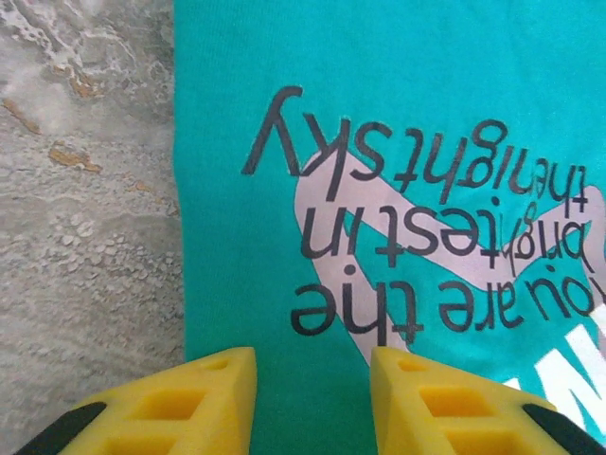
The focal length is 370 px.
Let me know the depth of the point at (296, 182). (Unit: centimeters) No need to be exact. 10 centimeters
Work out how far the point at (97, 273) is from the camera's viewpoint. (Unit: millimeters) 91 millimeters
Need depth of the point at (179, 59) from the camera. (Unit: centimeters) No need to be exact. 10 centimeters
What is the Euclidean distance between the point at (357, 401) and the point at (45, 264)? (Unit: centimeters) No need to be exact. 9 centimeters
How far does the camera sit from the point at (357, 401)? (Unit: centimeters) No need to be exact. 10 centimeters
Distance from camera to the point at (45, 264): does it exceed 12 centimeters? No
